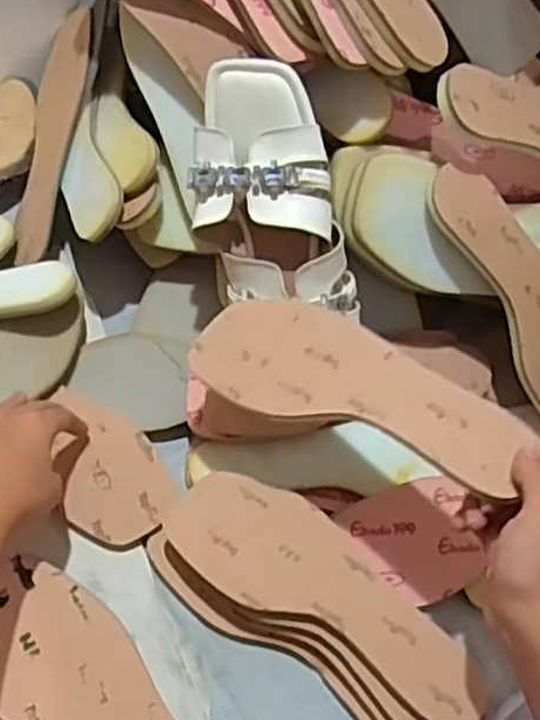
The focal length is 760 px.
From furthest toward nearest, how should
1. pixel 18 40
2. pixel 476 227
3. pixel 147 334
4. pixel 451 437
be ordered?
1. pixel 18 40
2. pixel 147 334
3. pixel 476 227
4. pixel 451 437

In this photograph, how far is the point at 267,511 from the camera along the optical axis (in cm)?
53.7

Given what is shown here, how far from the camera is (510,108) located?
555 millimetres

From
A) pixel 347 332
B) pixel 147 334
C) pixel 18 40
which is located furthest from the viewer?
pixel 18 40

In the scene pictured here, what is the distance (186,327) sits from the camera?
0.637 metres

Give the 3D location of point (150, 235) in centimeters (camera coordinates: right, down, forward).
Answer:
(-10.0, -10.4, 62.9)

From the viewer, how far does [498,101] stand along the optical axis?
21.58 inches

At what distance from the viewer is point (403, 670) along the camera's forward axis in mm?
497

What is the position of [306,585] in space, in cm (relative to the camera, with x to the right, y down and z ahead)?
(2.5, 15.3, 51.6)

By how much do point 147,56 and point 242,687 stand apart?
0.475m

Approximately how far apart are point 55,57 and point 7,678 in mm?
538

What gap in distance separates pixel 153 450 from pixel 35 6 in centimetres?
43.1

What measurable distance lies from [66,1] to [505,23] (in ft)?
1.320

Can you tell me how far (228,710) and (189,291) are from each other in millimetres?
331

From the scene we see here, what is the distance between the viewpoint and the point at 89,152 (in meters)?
0.636

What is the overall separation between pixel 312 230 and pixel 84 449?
241 millimetres

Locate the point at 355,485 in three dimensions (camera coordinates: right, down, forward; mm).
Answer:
(67, 98, 594)

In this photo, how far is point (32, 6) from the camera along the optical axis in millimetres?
693

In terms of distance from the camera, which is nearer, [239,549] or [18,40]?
[239,549]

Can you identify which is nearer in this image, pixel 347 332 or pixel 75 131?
pixel 347 332

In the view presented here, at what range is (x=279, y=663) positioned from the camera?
541mm

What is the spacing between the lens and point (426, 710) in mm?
489

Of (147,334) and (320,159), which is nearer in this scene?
(320,159)
